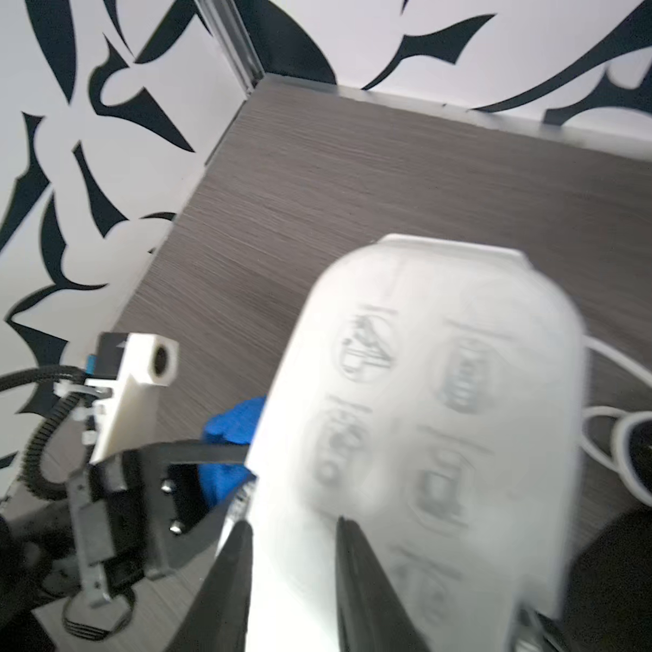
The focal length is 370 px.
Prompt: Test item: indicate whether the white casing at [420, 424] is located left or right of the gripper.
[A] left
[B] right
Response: B

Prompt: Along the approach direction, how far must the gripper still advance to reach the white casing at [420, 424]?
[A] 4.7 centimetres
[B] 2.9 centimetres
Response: B

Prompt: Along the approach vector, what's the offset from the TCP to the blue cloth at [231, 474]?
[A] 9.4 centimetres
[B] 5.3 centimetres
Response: A

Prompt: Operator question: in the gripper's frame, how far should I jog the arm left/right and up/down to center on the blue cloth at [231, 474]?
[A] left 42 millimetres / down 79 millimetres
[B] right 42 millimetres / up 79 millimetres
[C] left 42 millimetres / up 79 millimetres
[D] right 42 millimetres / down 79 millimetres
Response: A

